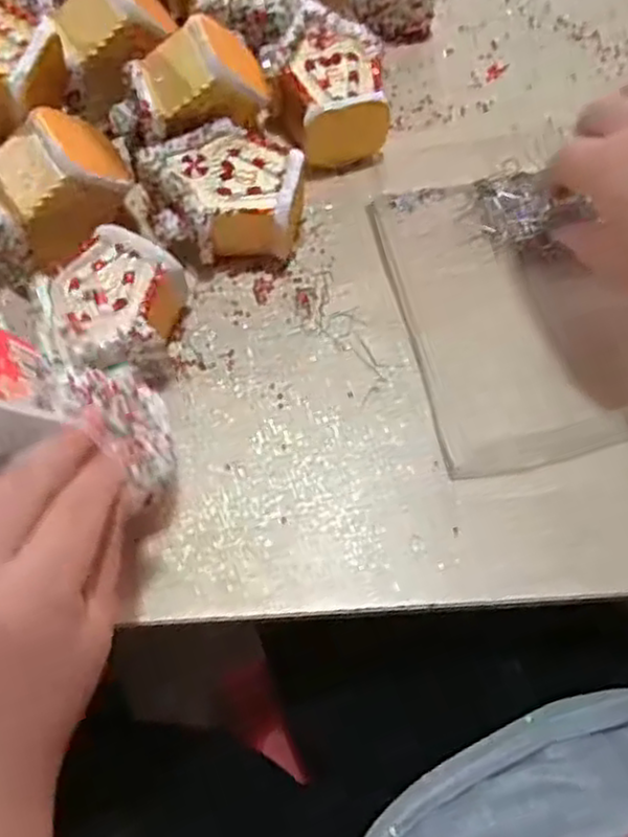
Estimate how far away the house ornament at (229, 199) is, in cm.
39.8
